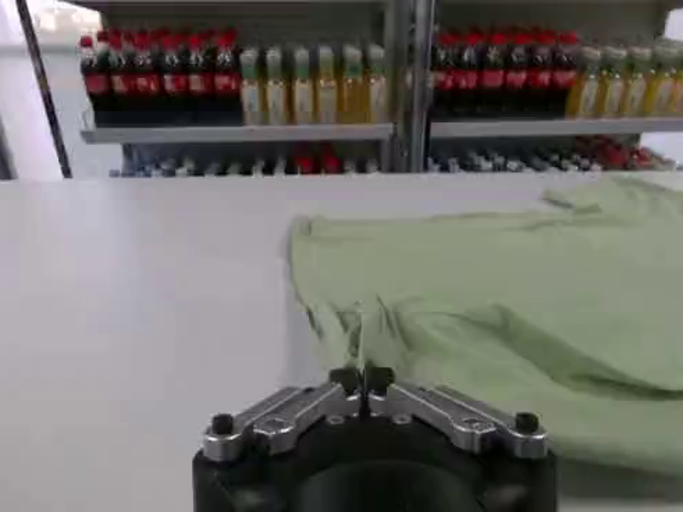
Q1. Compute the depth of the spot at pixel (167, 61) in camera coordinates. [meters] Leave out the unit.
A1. 1.24

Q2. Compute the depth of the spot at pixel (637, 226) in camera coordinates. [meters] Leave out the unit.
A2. 0.51

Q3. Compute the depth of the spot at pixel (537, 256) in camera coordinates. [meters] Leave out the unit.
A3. 0.45

